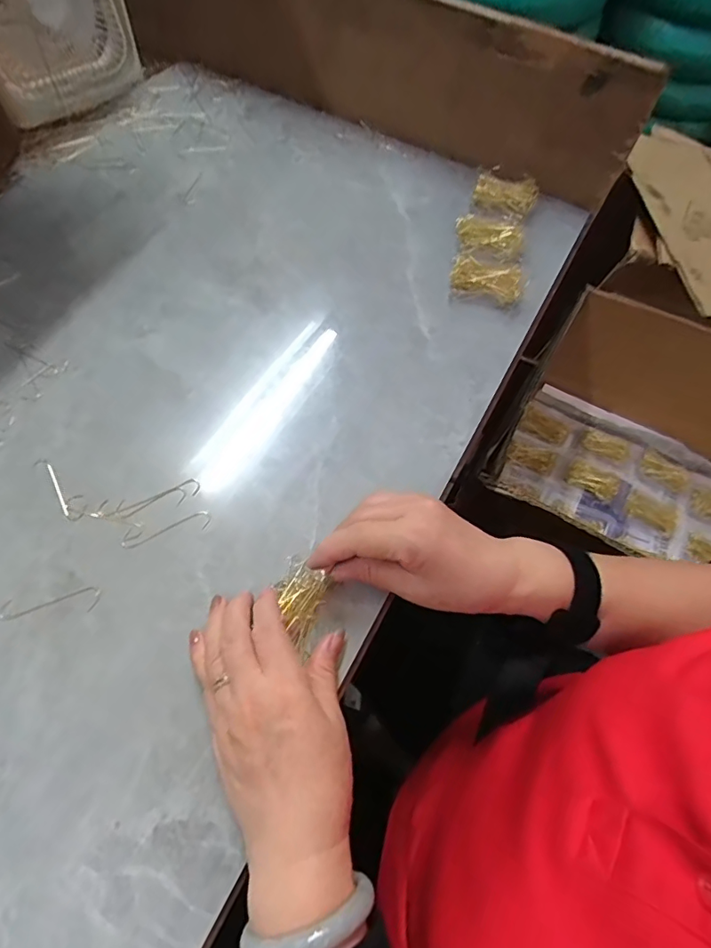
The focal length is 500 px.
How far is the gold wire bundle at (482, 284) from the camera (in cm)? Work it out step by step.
Opposite edges: (449, 274), (523, 289)
Physical size ≈ 7.4 cm
Size in the image = √((523 − 449)² + (289 − 274)²) = 76 px
Depth = focal length × physical size ÷ size in the image = 500 × 7.4 ÷ 76 = 48.7 cm
